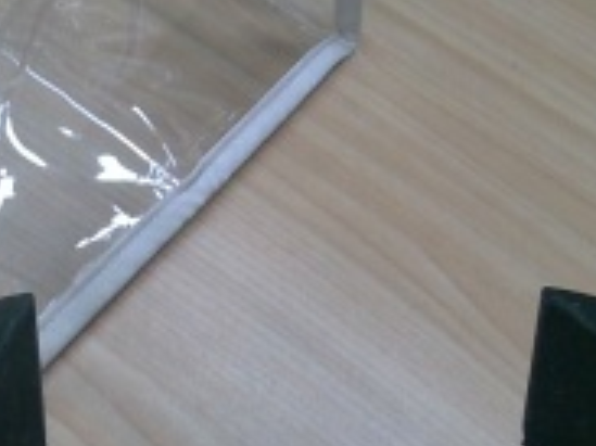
Depth of the spot at pixel (457,362) from the viewer, in millimetres?
approximately 223 mm
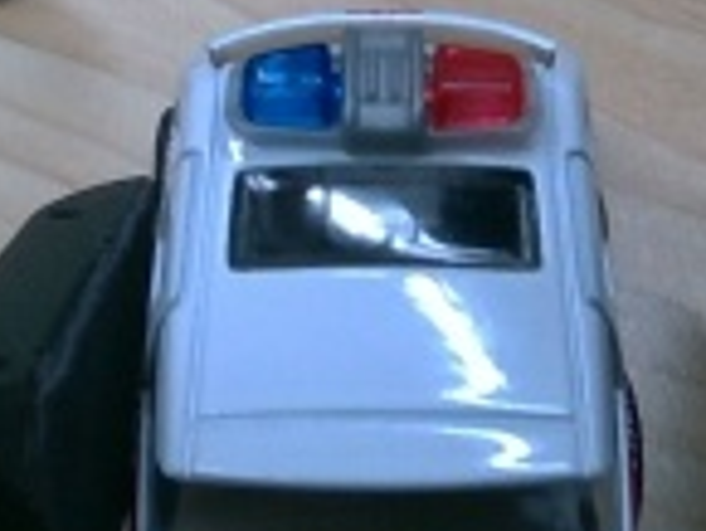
Depth of the spot at pixel (523,41) from the viewer, in millimetres?
approximately 87 mm
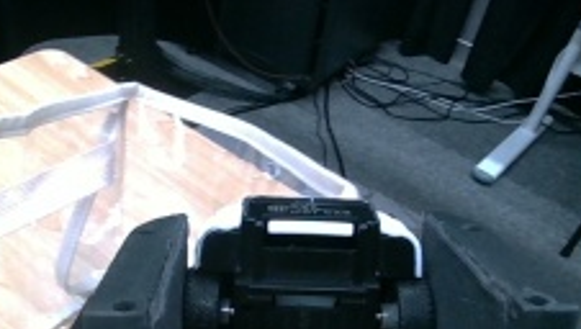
Depth of the spot at pixel (160,3) from the viewer, in millimetres?
approximately 1784 mm
